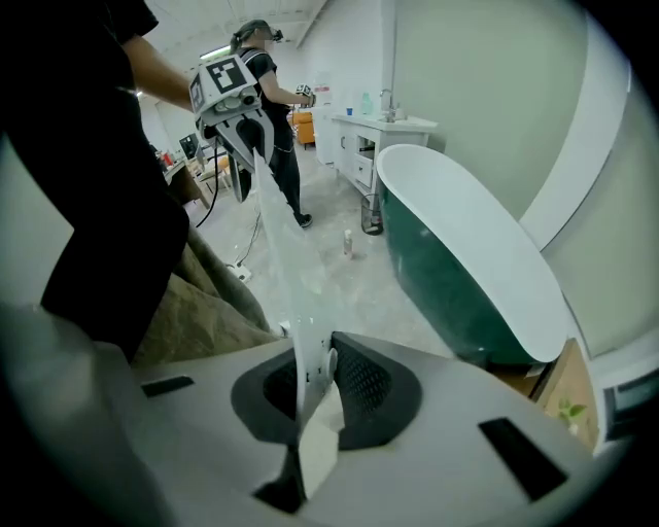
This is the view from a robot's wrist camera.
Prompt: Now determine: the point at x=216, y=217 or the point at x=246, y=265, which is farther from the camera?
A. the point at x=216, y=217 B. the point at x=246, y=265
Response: A. the point at x=216, y=217

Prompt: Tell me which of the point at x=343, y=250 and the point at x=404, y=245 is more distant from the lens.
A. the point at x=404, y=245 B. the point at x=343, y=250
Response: B. the point at x=343, y=250

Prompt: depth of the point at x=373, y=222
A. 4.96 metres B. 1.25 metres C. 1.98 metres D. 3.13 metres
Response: B. 1.25 metres

